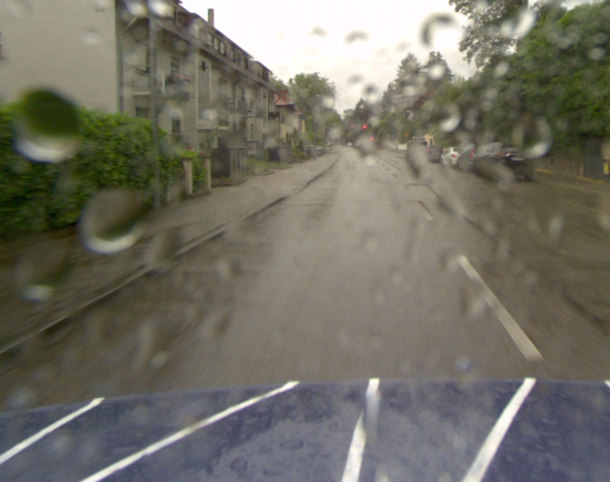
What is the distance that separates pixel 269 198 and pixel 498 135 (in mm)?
22743

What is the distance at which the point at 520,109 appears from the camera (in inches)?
974

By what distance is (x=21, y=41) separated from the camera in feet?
60.2

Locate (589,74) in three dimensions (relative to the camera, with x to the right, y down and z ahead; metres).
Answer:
(12.11, -6.88, 17.03)

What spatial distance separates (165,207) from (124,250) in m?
4.27

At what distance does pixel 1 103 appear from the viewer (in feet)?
62.2

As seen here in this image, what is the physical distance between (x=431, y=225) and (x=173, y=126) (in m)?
18.0

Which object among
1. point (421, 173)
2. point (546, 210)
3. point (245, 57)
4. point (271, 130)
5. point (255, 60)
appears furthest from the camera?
point (271, 130)

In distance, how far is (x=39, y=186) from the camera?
24.8ft

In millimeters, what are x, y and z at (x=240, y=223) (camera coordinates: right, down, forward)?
(-1295, -427, 10274)

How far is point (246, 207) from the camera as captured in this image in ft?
41.2

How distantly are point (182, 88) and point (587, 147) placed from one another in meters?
19.0

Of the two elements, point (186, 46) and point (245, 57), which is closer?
point (186, 46)

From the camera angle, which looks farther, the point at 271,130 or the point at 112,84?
the point at 271,130

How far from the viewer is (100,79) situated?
18.3m

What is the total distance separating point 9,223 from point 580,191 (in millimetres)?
15107

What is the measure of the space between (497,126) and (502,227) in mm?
24664

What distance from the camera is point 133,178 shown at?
10266mm

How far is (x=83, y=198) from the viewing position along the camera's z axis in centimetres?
855

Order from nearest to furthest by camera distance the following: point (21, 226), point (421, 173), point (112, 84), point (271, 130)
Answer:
point (21, 226) < point (112, 84) < point (421, 173) < point (271, 130)

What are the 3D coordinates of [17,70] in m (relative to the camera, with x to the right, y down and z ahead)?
(-10.83, -6.66, 18.61)

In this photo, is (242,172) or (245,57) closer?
(242,172)

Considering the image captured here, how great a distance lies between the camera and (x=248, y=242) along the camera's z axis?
8668 millimetres
